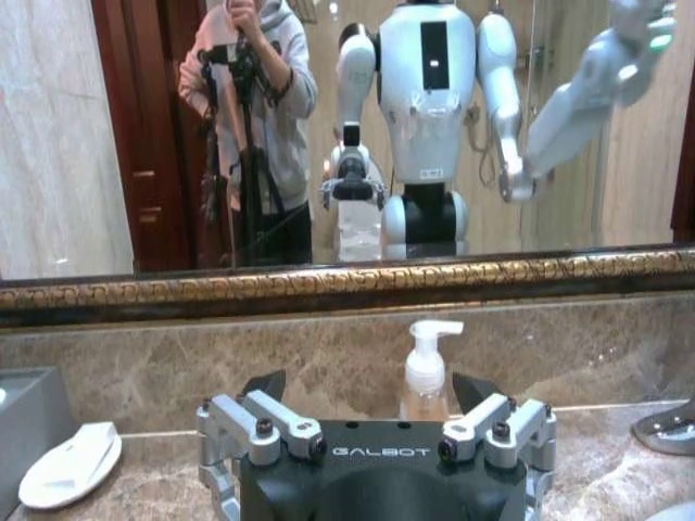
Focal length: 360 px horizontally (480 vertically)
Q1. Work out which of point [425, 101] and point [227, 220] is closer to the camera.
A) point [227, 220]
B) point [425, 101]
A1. B

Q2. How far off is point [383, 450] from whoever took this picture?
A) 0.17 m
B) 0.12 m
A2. B

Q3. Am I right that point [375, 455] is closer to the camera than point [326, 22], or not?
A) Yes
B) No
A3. A

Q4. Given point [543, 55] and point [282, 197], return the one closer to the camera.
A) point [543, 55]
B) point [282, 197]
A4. B

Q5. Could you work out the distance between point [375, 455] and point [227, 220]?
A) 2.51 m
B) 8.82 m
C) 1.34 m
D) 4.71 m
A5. C

